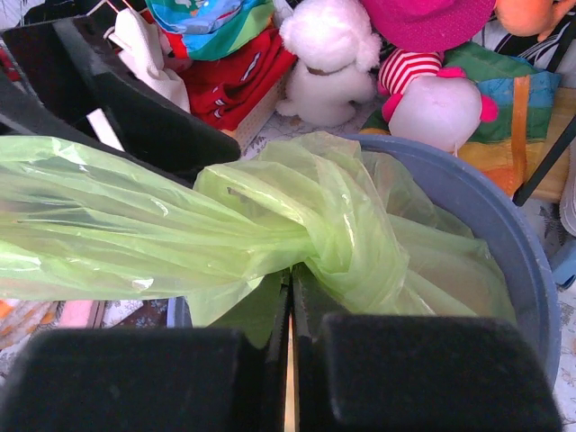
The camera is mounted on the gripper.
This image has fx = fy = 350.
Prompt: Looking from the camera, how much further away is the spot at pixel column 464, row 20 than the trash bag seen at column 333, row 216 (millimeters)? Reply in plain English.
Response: How much farther the spot at pixel column 464, row 20 is than the trash bag seen at column 333, row 216 from the camera: 301 millimetres.

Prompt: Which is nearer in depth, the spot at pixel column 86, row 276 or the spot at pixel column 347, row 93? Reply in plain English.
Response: Of the spot at pixel column 86, row 276 and the spot at pixel column 347, row 93, the camera is closer to the spot at pixel column 86, row 276.

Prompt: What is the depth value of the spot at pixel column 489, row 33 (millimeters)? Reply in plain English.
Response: In this image, the depth of the spot at pixel column 489, row 33 is roughly 526 millimetres.

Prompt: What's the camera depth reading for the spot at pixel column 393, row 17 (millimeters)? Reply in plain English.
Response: The picture puts the spot at pixel column 393, row 17 at a depth of 425 millimetres.

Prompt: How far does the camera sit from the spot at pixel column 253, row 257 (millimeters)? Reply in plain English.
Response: The depth of the spot at pixel column 253, row 257 is 121 millimetres.

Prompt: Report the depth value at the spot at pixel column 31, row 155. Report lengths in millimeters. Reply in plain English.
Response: The spot at pixel column 31, row 155 appears at a camera distance of 129 millimetres.

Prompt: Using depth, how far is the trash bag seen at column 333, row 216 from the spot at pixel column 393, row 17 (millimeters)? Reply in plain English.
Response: Measured point to point, the trash bag seen at column 333, row 216 and the spot at pixel column 393, row 17 are 409 millimetres apart.

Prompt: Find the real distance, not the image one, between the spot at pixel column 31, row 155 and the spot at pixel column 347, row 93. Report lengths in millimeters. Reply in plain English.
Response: A string stretched from the spot at pixel column 31, row 155 to the spot at pixel column 347, row 93 would measure 528 millimetres.

